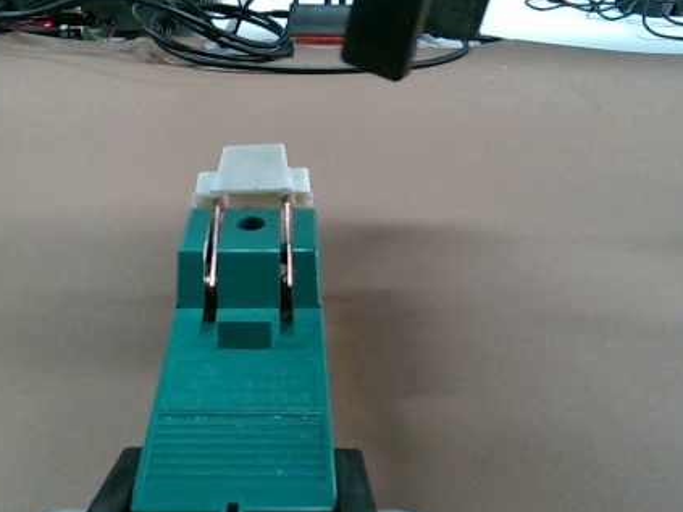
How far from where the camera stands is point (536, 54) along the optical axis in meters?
0.582

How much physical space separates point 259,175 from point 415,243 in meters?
0.098

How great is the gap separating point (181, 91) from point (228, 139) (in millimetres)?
103

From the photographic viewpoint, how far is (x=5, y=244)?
0.264 meters

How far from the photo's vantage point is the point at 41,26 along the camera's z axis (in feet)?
1.894

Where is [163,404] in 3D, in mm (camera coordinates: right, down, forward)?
(-43, 36, 146)

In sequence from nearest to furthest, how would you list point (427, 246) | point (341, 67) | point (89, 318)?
point (89, 318) < point (427, 246) < point (341, 67)

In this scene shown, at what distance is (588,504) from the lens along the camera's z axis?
16.7 cm

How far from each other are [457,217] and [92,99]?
0.279m

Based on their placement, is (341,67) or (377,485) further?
(341,67)

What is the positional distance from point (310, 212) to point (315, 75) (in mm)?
330

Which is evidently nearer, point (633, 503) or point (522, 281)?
point (633, 503)

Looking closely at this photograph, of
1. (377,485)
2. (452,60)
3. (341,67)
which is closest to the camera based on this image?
(377,485)

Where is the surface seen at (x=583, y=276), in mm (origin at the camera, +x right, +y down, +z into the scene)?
(98, 9, 263)

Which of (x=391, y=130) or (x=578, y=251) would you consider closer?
(x=578, y=251)

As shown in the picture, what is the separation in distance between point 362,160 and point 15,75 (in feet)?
1.010

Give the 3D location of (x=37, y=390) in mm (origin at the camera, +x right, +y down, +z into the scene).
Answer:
(-97, 43, 190)

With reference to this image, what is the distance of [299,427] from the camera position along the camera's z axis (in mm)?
143

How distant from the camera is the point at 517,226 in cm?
29.9

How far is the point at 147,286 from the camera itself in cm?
24.2

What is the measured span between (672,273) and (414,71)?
305mm

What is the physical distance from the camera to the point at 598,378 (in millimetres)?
211

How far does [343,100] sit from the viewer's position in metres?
0.448
